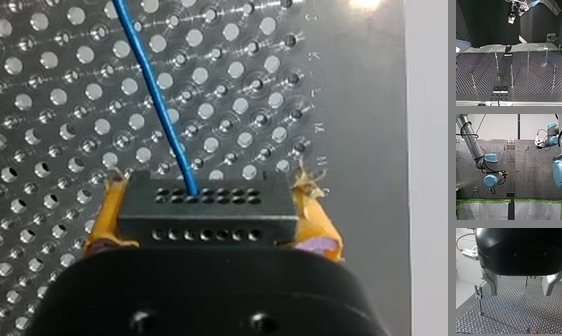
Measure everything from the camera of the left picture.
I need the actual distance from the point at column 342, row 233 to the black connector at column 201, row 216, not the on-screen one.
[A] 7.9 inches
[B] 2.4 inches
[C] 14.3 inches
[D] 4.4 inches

[A]

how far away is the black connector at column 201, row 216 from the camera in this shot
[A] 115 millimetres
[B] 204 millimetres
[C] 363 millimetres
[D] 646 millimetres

[A]

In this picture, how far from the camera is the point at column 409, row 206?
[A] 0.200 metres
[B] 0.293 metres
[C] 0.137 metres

[B]

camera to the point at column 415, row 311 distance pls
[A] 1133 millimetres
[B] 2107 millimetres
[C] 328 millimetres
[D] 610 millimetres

[C]

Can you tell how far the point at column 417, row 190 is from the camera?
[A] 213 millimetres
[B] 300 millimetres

[B]

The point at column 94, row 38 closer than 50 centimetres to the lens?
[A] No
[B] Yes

[B]

